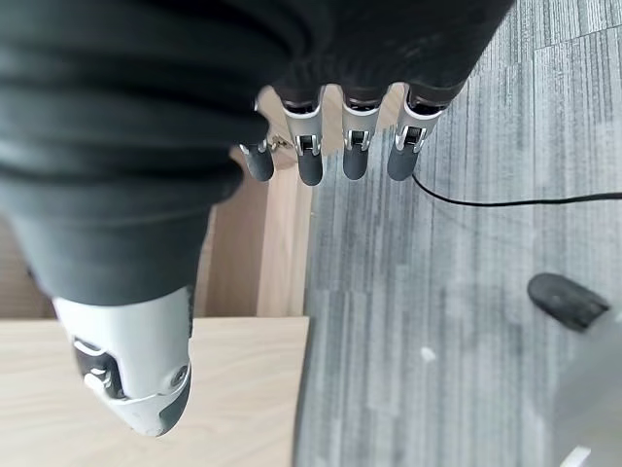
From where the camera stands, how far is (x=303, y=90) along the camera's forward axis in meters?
0.103

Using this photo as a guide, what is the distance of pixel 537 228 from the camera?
21.85 inches

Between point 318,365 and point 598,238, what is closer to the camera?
point 598,238

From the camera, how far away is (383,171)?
76.8cm

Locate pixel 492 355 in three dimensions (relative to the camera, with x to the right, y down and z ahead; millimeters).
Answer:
(359, 194, 566)

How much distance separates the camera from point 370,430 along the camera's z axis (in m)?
0.682

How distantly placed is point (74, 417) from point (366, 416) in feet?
1.819

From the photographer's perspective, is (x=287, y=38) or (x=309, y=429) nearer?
(x=287, y=38)

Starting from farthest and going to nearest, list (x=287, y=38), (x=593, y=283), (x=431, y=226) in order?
1. (x=431, y=226)
2. (x=593, y=283)
3. (x=287, y=38)

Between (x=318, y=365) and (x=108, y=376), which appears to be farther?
(x=318, y=365)

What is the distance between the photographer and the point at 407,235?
70.0cm

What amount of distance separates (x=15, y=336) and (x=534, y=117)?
905 mm

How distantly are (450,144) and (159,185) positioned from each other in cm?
74.8

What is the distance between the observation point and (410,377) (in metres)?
0.648

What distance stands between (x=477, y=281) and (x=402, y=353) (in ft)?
0.702

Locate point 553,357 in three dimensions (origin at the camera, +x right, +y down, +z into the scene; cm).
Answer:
(42.7, 17.9, 51.1)

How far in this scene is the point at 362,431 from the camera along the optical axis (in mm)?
691

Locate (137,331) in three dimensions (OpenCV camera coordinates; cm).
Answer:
(-3.8, 1.9, 7.4)

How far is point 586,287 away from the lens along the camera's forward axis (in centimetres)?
49.9

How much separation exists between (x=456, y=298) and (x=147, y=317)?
65.6 cm

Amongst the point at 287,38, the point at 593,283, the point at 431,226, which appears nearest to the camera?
the point at 287,38

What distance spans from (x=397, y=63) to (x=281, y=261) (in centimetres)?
73.8

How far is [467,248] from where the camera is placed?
0.620 meters
